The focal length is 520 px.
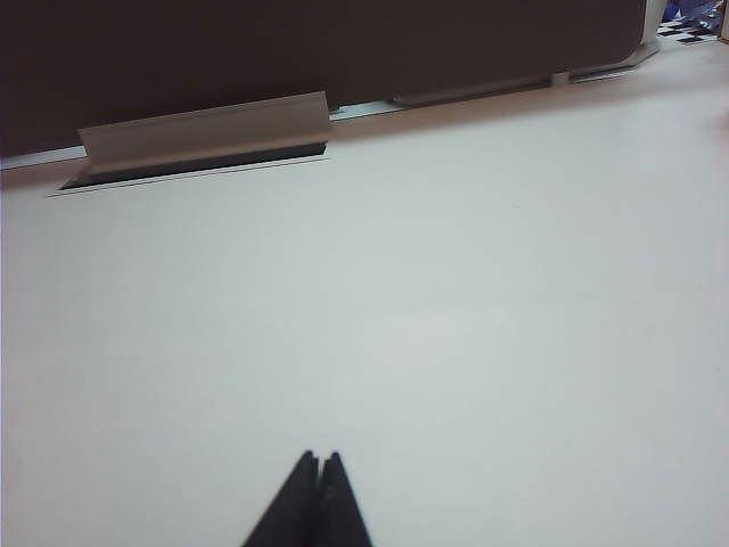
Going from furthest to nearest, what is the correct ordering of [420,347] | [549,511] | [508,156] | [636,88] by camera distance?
[636,88], [508,156], [420,347], [549,511]

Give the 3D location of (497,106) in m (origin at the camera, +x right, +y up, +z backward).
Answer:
(0.169, 0.222, -0.698)

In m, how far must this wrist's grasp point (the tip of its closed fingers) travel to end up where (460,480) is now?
0.170

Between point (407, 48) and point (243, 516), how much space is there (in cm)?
62.0

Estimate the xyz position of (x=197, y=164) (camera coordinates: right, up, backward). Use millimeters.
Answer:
(-237, 146, -710)

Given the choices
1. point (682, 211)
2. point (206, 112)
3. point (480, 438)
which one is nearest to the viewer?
point (480, 438)

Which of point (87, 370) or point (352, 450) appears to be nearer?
point (352, 450)

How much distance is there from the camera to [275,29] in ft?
2.254

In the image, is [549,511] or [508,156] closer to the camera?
[549,511]

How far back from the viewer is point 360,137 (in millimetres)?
687

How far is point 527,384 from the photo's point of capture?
0.287 m

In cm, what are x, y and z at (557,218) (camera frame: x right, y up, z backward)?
(15.4, 4.4, -43.0)

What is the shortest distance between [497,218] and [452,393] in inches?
8.03

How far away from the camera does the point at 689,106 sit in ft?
1.918

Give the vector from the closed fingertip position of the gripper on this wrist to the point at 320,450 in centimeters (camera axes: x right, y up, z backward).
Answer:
(-1.8, -5.7, -17.7)

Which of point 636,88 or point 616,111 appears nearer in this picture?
point 616,111

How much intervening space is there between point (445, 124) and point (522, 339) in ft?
1.396

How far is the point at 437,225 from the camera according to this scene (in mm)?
455

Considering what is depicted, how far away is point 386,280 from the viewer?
39.6 cm

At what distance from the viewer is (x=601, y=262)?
0.369m

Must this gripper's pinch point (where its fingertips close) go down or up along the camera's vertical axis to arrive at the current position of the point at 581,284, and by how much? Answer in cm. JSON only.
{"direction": "up", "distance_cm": 2.9}

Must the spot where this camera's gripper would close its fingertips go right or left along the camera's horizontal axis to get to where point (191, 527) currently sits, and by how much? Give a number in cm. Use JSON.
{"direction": "left", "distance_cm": 7.7}

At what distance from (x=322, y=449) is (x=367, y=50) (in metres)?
0.579

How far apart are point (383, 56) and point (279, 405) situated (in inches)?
21.55

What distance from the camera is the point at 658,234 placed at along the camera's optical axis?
1.269ft

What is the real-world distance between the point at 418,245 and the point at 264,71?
0.433 meters

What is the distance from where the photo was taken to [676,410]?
0.846 feet
